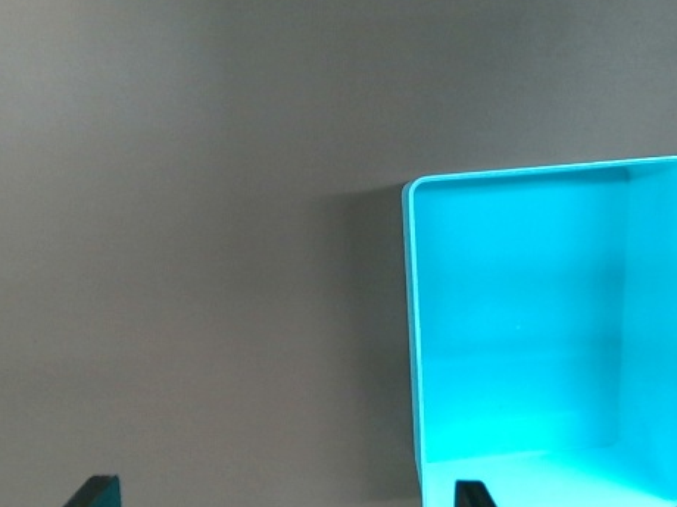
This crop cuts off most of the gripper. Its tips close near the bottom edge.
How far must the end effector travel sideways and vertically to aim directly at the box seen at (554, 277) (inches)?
right by 8.8 / up by 1.0
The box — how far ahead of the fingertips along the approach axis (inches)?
14.6
